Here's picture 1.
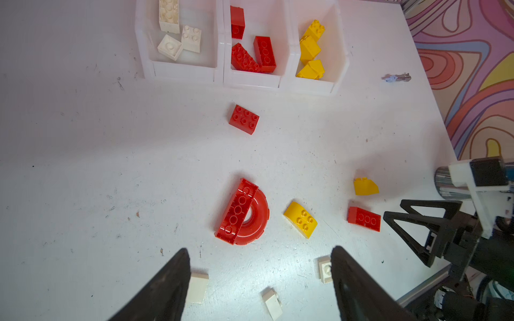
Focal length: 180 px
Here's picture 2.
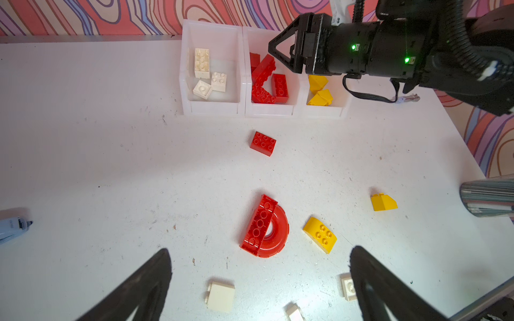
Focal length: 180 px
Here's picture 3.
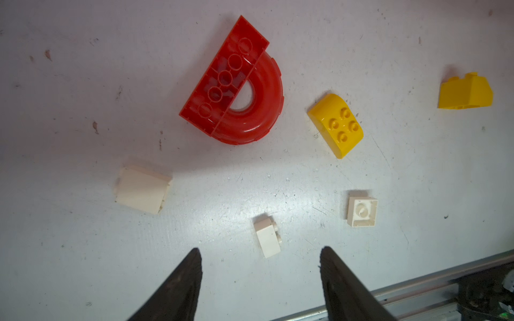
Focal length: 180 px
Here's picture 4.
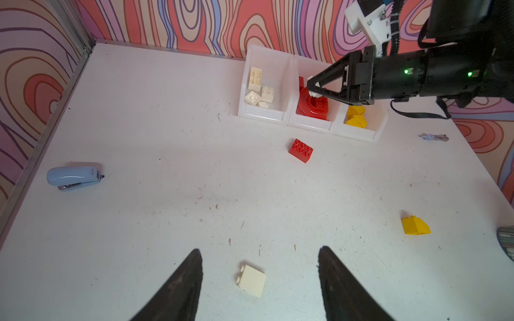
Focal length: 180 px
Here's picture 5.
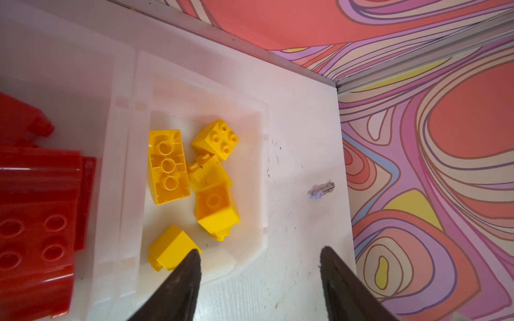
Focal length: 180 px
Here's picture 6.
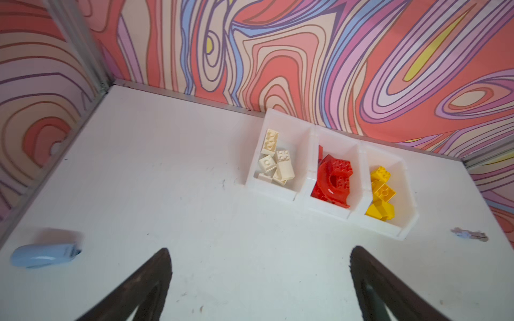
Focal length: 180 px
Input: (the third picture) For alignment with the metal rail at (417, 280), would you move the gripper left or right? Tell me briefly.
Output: Right, as far as I can tell.
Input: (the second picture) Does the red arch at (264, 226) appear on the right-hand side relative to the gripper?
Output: yes
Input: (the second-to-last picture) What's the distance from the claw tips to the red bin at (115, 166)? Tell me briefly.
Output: About 9.6 centimeters straight-line.
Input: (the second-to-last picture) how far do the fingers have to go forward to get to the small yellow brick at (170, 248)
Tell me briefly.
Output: Close to 4.8 centimeters.
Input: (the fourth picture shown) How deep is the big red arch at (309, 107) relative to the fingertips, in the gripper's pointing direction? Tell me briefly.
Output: That'd be 39.4 centimeters.
